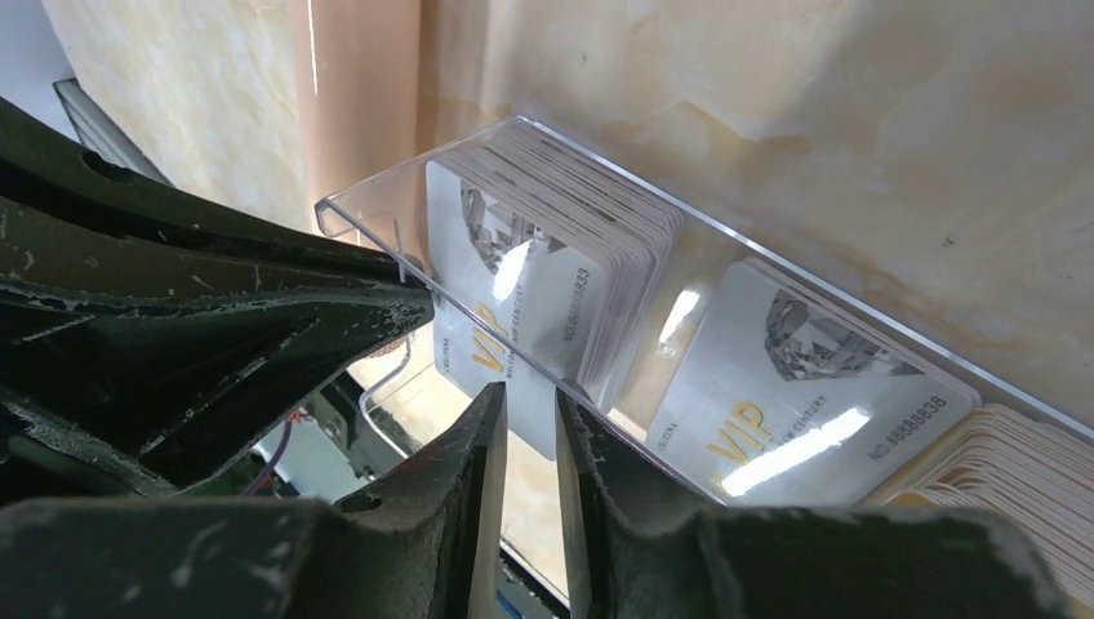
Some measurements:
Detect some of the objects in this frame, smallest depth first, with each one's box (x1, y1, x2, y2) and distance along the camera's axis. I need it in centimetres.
- white VIP card: [427, 162, 608, 458]; 13.6 cm
- white VIP card: [646, 263, 973, 506]; 14.0 cm

